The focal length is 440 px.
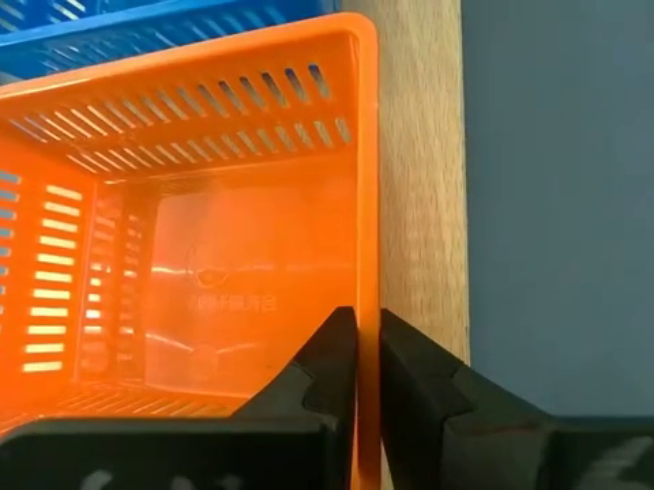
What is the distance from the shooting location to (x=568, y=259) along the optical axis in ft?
0.57

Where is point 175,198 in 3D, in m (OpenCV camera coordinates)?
(-0.066, -0.021, 0.192)

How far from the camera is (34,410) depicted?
0.16 meters

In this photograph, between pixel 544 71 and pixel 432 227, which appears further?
pixel 544 71

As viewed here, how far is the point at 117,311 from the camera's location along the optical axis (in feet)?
0.62

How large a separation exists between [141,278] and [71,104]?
7.8 centimetres

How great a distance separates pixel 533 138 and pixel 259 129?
0.375 feet

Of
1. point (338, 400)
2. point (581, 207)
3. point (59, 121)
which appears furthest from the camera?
point (581, 207)

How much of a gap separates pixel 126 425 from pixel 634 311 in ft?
0.60

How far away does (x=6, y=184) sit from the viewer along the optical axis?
16.3 cm

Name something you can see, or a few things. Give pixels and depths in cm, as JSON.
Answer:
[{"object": "shelf board", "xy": [418, 204], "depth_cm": 16.0}, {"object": "orange basket", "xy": [156, 259], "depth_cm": 19.1}]

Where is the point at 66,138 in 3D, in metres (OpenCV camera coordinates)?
(-0.098, -0.040, 0.164)

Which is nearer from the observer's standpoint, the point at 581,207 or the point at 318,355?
the point at 318,355

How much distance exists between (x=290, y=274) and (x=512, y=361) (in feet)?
0.31

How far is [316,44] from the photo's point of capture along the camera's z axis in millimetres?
115

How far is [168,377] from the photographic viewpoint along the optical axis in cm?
18.0

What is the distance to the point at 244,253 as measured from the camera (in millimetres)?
179

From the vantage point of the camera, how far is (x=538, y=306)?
6.84 inches
